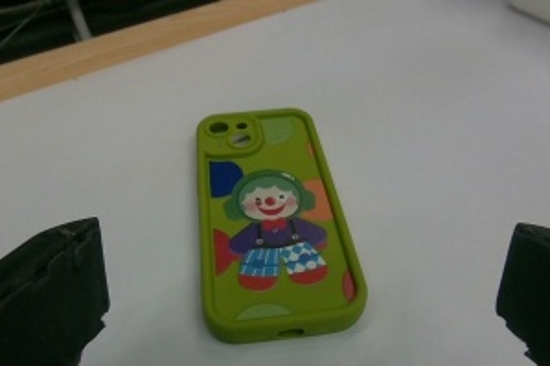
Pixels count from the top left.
(1) How wide should I open the fingers to get around the phone case at 286,289? (in centimeters) Just the number.
Solution: 7.3
(2) how far away is the phone case at 286,289 from the camera in this shot
(in centimeters) Just the number.
Solution: 18.4
